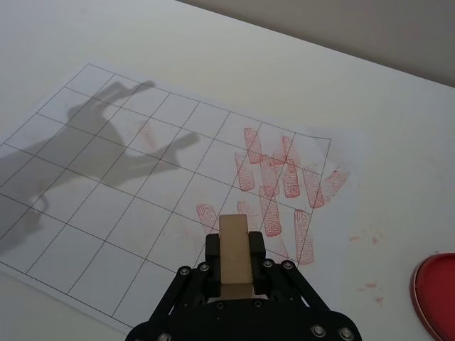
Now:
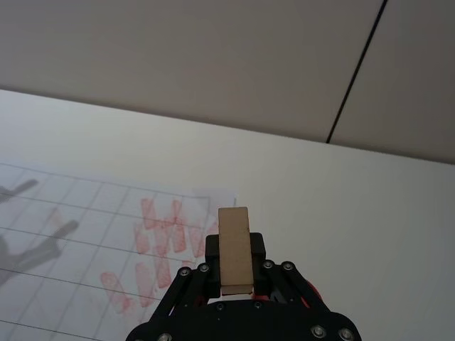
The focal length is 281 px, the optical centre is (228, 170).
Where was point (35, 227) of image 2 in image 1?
[124, 139]
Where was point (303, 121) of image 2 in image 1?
out of view
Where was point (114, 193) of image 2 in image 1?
[213, 115]
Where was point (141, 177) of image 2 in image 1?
[245, 102]
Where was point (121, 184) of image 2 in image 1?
[220, 106]
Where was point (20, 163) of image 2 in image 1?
[108, 65]
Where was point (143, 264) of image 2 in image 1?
[248, 204]
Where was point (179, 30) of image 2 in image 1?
out of view
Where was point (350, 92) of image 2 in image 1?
out of view
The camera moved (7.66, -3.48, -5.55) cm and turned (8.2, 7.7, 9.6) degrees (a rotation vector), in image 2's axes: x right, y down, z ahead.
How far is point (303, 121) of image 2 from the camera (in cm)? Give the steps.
Match in image 1: out of view, so can't triangulate
Estimated depth ≈ 42.5 cm
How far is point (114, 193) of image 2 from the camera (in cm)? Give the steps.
Match in image 1: (213, 115)
Lens distortion: small
Without the rotation = (213, 115) rotated by (-8.2, -7.7, -9.6) degrees = (170, 162)
Shift in x = 170 - 114 = 56 px
Pixels from centre = 170 - 228 = -58 px
Depth = (focal length * move right - pixels from centre * move ahead) / shift = (281 * 7.66 - (-58) * (-5.55)) / 56 = (2152.46 - 321.9) / 56 = 1830.56 / 56 = 32.7 cm
